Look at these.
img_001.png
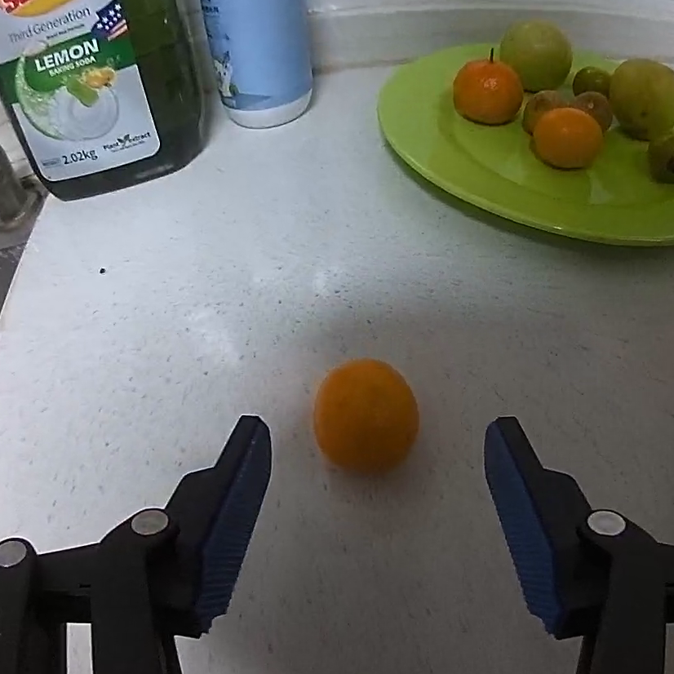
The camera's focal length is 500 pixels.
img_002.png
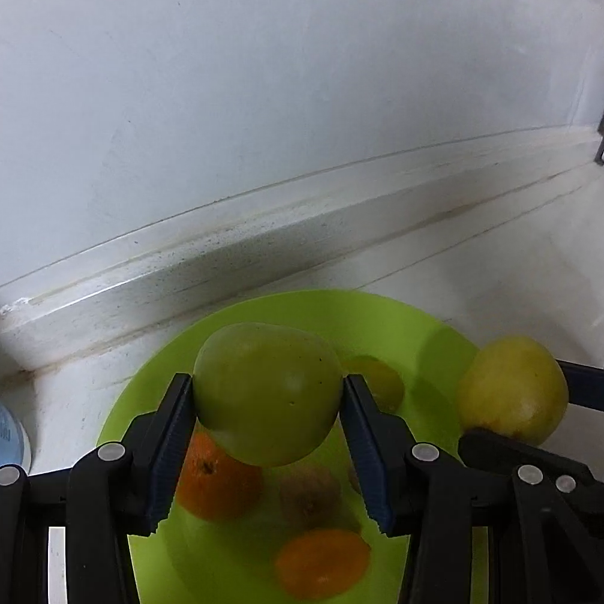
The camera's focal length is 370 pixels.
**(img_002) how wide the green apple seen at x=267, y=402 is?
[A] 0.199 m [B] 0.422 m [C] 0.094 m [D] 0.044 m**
D

